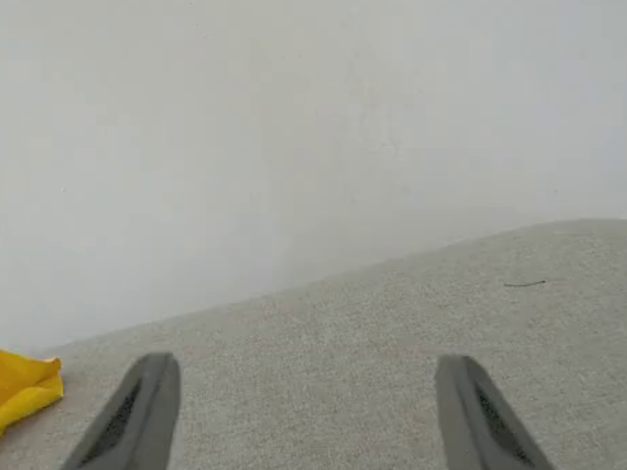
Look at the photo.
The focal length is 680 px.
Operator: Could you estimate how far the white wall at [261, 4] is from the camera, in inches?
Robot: Approx. 17.4 in
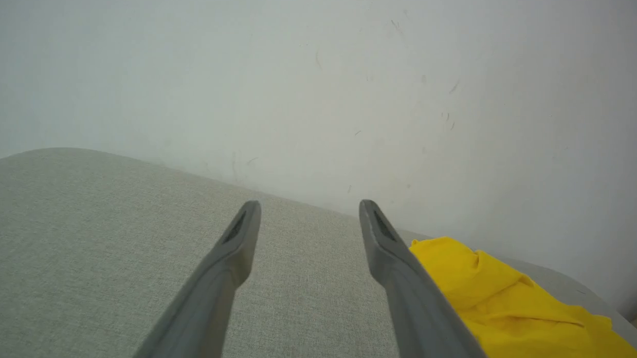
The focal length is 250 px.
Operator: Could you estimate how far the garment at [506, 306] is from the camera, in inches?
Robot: Approx. 9.9 in
